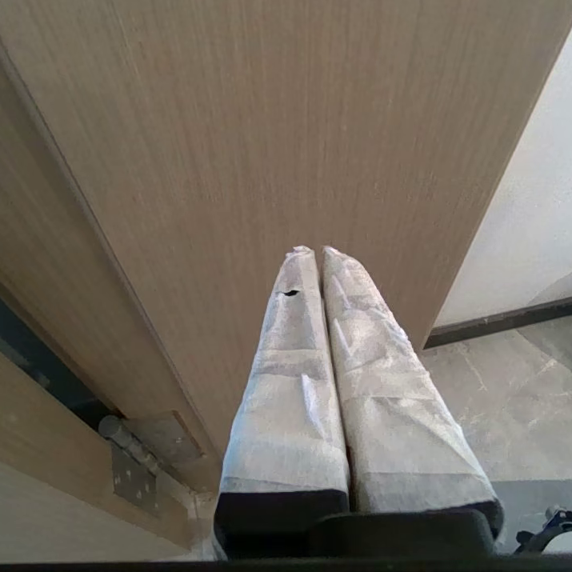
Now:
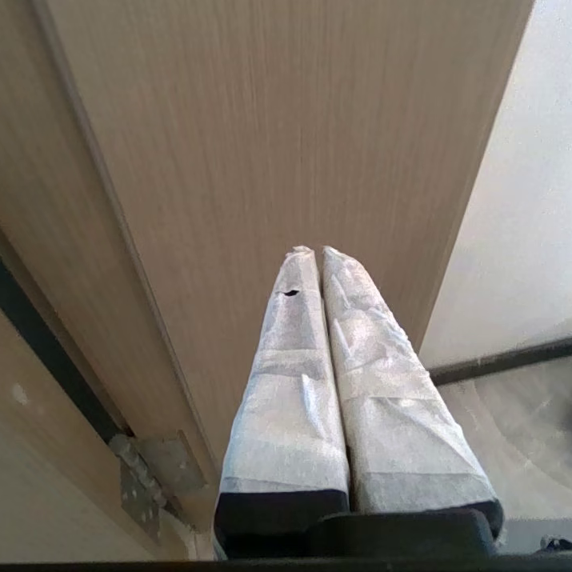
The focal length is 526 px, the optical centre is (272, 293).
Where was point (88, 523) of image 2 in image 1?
[78, 517]
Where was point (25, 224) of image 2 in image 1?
out of view
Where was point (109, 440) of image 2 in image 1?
[97, 425]
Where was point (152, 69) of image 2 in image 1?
[107, 22]
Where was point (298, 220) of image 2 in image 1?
[302, 204]
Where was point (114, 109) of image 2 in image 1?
[60, 77]
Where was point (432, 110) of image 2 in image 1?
[475, 68]
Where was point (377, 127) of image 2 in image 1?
[404, 92]
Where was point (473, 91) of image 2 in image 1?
[529, 43]
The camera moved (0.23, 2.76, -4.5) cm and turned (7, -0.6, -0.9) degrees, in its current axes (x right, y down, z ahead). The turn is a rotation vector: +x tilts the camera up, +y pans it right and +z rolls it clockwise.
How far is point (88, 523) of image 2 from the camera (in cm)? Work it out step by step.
Match in image 1: (78, 517)
Lens distortion: small
Without the rotation = (78, 517) rotated by (-7, 0.6, 0.9) degrees = (68, 593)
Disparity in y = 593 - 523 = 70 px
Pixels from centre = 593 - 293 = 300 px
Depth = (focal length * move down - pixels from centre * move ahead) / disparity = (526 * 2.76 - 300 * (-4.5)) / 70 = (1451.76 - (-1350)) / 70 = 2801.76 / 70 = 40.0 cm
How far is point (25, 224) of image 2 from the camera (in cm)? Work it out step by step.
Match in image 1: out of view, so can't triangulate
Depth ~ 26.8 cm
